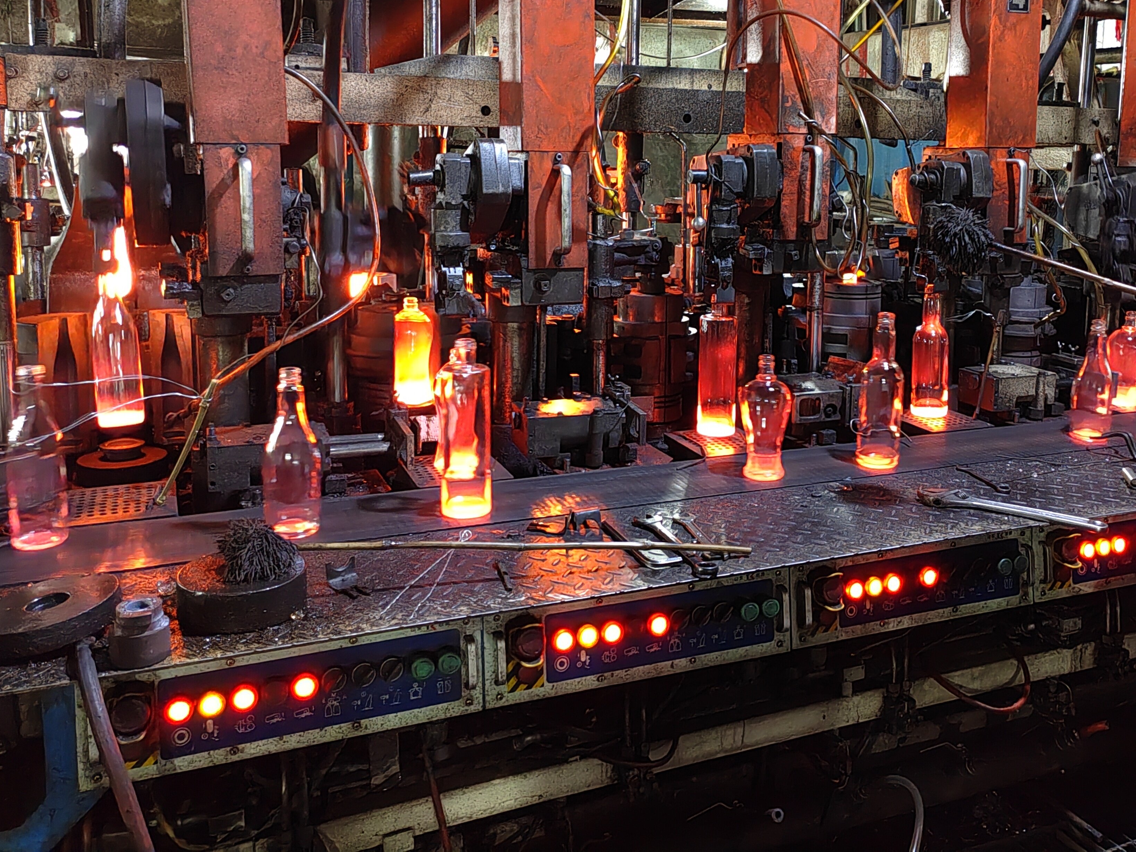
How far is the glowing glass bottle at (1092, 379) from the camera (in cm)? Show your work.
Edge pixels: (1092, 320), (1090, 441)
Actual span ≈ 27.4 cm
Span in pixels = √((1092 - 1090)² + (441 - 320)²) = 121 px
Focal length ≈ 1110 px
Distance from the camera = focal length · actual span / span in pixels = 1110 · 27.4 / 121 = 251.4 cm
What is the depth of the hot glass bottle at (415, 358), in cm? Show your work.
Edge pixels: (414, 296), (413, 406)
Actual span ≈ 21.8 cm
Span in pixels = √((414 - 413)² + (406 - 296)²) = 110 px
Distance from the camera = focal length · actual span / span in pixels = 1110 · 21.8 / 110 = 220.0 cm
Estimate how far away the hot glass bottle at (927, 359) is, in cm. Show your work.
Edge pixels: (933, 284), (928, 419)
Actual span ≈ 29.5 cm
Span in pixels = √((933 - 928)² + (419 - 284)²) = 135 px
Distance from the camera = focal length · actual span / span in pixels = 1110 · 29.5 / 135 = 242.6 cm
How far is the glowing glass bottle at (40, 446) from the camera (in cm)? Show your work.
Edge pixels: (28, 365), (39, 550)
Actual span ≈ 25.5 cm
Span in pixels = √((39 - 28)² + (550 - 365)²) = 185 px
Distance from the camera = focal length · actual span / span in pixels = 1110 · 25.5 / 185 = 153.0 cm
